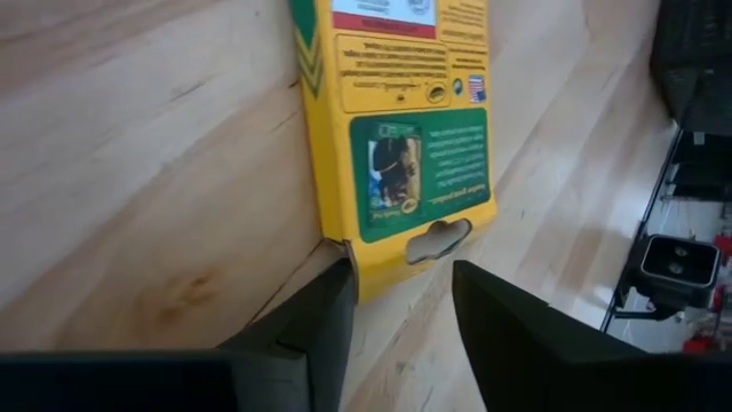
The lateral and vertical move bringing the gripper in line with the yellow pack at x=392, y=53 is 0.2 inches left and 2.4 inches up.
